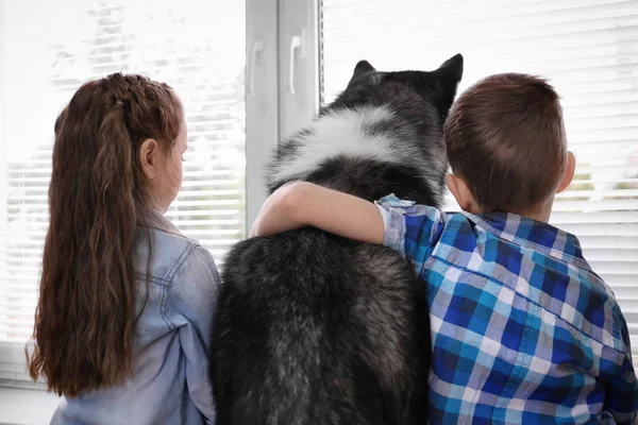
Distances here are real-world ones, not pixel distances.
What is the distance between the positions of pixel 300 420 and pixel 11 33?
1.94m

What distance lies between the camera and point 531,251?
1021mm

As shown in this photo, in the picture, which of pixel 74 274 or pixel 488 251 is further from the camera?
pixel 74 274

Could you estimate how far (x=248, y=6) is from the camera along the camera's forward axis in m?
1.88

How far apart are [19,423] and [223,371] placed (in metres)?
1.16

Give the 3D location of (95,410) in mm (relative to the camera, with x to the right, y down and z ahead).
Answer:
(-423, 374, 1188)

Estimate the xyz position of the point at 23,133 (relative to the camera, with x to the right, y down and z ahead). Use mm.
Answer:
(-1035, -278, 2207)

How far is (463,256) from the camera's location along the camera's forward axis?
1.02 meters

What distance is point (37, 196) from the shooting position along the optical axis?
7.18 ft

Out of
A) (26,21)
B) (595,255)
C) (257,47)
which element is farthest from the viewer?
(26,21)

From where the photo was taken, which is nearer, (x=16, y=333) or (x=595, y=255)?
(x=595, y=255)

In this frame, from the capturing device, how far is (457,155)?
1109mm

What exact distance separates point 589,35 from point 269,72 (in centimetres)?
87

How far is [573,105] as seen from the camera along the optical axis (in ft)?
5.18

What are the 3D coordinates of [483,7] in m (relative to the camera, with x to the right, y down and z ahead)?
(0.44, -0.54, 1.67)

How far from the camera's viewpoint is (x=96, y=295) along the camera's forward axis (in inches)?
45.2

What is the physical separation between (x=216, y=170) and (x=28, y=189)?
0.73 metres

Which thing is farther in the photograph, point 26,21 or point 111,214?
point 26,21

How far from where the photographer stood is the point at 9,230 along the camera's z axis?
87.1 inches

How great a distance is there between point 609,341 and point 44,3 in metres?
2.06

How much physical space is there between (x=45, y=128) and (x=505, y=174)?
171cm

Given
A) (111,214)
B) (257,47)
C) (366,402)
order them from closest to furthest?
(366,402) → (111,214) → (257,47)

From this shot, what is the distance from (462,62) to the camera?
139 cm
